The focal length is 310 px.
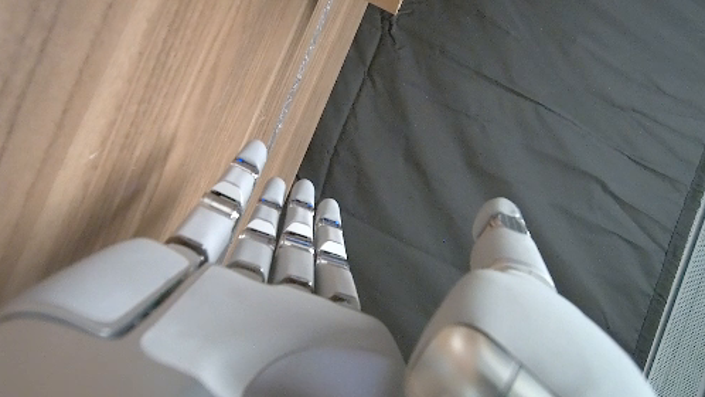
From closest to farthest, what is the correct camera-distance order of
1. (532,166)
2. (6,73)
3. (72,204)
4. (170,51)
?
1. (6,73)
2. (72,204)
3. (170,51)
4. (532,166)

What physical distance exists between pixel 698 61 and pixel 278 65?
93.8cm

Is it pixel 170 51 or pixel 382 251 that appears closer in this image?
pixel 170 51

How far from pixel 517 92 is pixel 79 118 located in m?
0.76

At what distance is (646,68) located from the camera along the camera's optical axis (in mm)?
735

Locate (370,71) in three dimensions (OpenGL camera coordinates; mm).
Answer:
(34, 247, -679)

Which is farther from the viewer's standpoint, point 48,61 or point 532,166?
point 532,166

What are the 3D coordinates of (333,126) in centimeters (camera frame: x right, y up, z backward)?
(-4.3, 13.7, -65.8)

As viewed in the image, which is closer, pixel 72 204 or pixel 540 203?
pixel 72 204

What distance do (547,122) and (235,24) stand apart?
69.4 centimetres

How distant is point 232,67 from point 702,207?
3.160ft

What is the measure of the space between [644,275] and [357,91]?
689 mm

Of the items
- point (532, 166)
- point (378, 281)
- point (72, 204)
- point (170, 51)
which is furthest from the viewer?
point (532, 166)

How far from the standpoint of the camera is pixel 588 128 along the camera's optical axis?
710mm

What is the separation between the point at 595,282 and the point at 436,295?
32.8 centimetres

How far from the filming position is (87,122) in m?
0.13

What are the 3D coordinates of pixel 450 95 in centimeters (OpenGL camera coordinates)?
(20.4, 19.9, -69.0)

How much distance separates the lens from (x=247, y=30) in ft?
0.74

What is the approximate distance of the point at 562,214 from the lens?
0.69 m

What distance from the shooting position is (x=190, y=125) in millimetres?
202

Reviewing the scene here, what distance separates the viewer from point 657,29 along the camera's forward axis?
29.36 inches

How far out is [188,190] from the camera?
0.23m

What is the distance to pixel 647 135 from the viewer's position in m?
0.72
